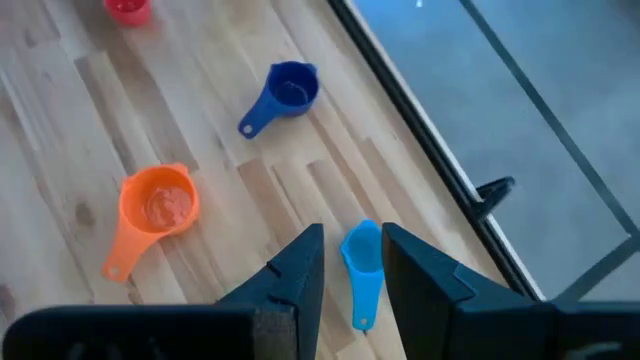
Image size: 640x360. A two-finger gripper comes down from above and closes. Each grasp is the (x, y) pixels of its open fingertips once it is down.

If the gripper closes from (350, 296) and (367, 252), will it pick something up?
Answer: No

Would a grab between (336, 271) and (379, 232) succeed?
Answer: Yes

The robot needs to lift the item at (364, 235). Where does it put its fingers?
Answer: [[336, 274], [380, 272]]

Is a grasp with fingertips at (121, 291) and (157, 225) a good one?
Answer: Yes

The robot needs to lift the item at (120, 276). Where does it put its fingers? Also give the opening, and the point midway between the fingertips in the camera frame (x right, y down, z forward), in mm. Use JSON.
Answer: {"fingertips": [[117, 202], [164, 250]], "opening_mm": 84, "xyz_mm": [-231, 55, 399]}

